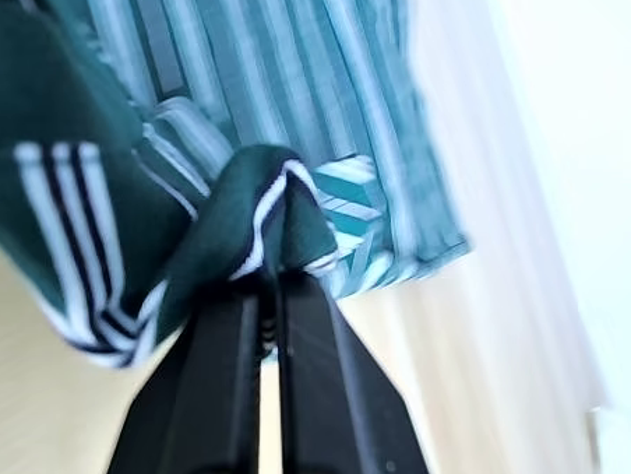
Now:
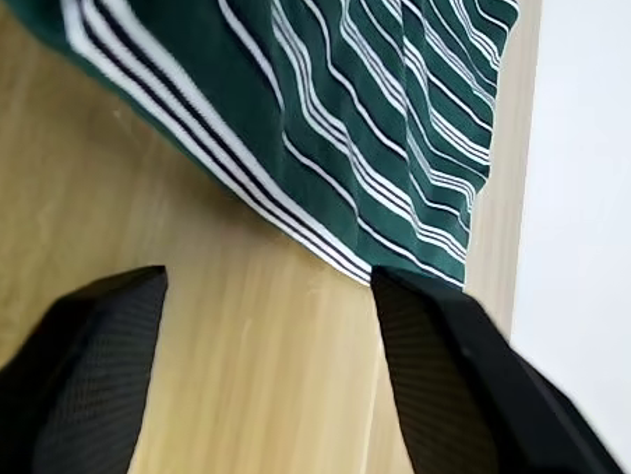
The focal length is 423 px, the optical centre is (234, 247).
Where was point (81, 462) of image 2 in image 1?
on the gripper
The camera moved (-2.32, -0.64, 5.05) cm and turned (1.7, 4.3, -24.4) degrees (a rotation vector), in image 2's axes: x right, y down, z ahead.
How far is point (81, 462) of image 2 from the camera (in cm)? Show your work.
Match in image 1: it moves with the camera, so can't triangulate
Estimated depth ≈ 6.4 cm
